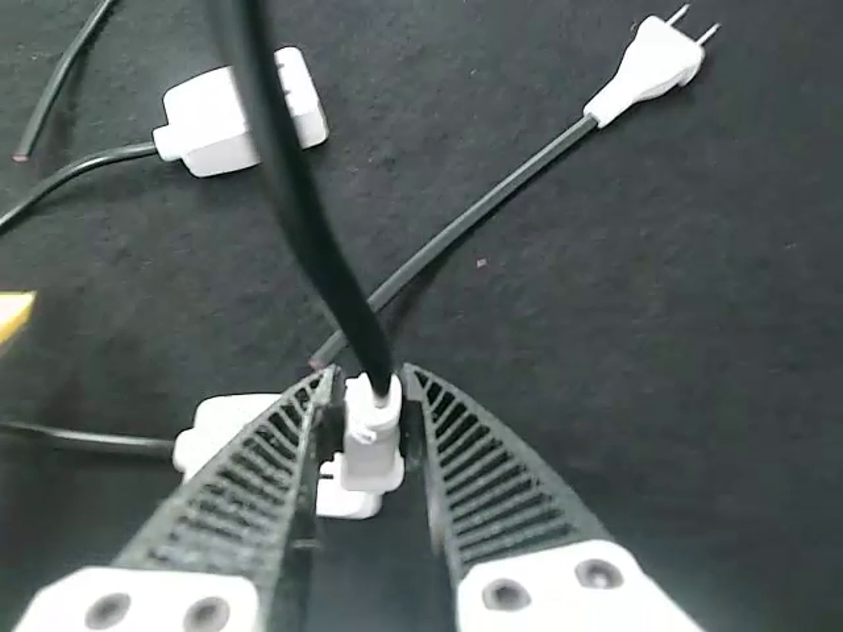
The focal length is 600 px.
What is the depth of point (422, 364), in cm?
17.9
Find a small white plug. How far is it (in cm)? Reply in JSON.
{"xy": [663, 58], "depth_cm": 20.3}
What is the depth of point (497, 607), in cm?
7.5
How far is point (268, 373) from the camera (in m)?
0.18
